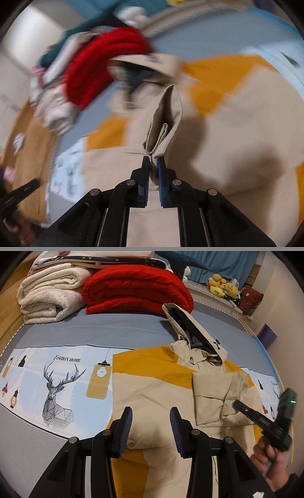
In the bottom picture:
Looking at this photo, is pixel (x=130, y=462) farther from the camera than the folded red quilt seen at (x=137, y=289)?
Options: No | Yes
No

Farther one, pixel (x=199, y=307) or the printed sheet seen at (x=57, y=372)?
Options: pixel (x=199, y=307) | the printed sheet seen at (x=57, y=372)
pixel (x=199, y=307)

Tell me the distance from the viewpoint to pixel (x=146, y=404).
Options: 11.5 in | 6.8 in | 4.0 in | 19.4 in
11.5 in

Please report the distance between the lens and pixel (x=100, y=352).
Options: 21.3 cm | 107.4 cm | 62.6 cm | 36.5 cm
36.5 cm

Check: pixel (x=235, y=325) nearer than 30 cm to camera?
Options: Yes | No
No

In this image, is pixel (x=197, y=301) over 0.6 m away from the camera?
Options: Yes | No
Yes

